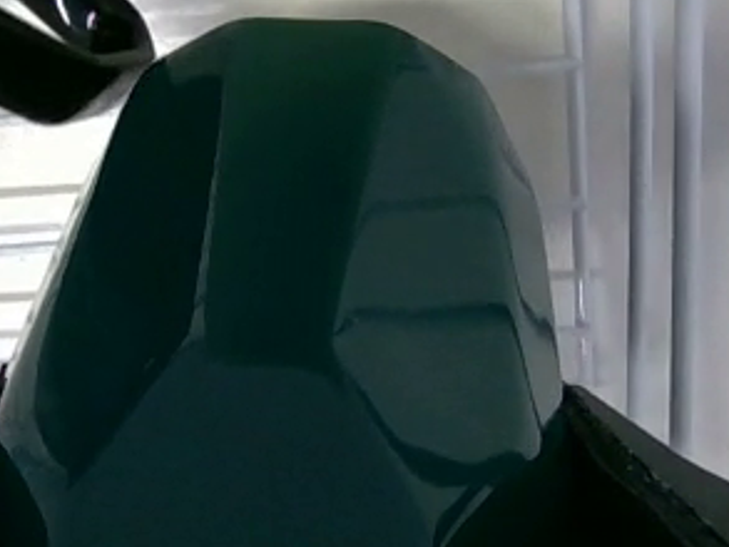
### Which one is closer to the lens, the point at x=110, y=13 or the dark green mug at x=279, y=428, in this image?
dark green mug at x=279, y=428

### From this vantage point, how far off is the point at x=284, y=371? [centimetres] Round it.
11

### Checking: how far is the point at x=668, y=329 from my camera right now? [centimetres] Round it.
24

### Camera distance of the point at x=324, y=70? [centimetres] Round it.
15

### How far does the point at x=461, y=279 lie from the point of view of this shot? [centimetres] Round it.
13

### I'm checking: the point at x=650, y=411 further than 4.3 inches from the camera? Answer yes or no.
yes

